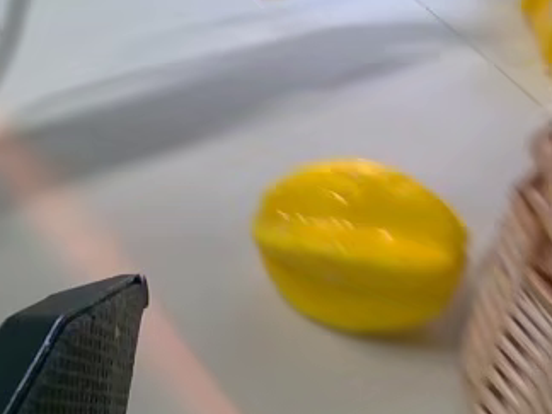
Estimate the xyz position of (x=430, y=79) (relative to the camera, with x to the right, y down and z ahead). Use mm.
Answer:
(107, -89, 468)

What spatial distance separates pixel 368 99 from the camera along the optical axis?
43.8 centimetres

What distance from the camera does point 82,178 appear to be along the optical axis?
1.188ft

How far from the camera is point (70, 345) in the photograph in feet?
0.242

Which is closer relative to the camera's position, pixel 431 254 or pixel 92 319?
pixel 92 319

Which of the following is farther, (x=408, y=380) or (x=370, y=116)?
(x=370, y=116)

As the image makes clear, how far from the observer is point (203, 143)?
1.277 feet

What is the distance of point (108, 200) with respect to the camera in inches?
13.71

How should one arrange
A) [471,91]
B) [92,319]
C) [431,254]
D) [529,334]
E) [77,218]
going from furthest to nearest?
[471,91] > [77,218] > [431,254] > [529,334] > [92,319]

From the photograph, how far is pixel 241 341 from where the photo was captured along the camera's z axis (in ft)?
0.903

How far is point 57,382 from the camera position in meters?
0.070

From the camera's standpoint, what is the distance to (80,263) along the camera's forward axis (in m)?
0.312

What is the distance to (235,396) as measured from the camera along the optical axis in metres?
0.255

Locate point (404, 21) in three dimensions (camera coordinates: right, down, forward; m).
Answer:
(0.103, -0.148, 0.540)

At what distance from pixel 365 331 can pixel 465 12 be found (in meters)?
0.377

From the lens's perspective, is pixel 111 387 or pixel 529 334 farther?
pixel 529 334

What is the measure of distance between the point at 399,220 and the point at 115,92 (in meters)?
0.238

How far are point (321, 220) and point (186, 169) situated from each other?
0.123 m

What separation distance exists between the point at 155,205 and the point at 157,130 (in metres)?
0.069

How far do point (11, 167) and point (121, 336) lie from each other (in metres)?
0.305

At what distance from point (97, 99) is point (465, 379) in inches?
11.22

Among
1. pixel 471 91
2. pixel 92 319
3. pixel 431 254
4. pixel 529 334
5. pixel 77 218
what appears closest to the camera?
pixel 92 319

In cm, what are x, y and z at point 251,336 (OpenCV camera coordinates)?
(-1.0, 5.4, 27.8)
